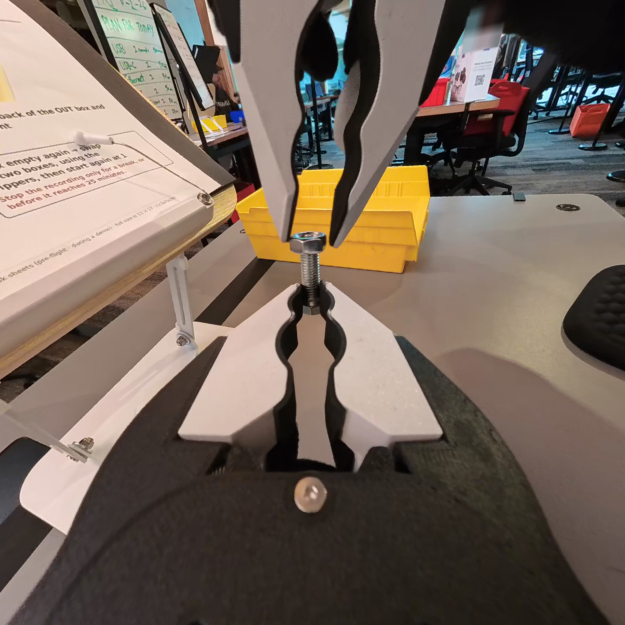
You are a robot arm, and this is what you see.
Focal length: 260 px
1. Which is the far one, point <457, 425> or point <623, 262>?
Point <623, 262>
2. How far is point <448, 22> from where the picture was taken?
About 9.1 centimeters
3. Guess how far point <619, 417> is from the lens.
About 21.5 centimeters
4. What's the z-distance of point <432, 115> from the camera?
About 137.2 centimeters
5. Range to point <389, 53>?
About 9.1 centimeters
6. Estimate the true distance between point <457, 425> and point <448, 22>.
About 13.1 centimeters
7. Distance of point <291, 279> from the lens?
About 43.1 centimeters
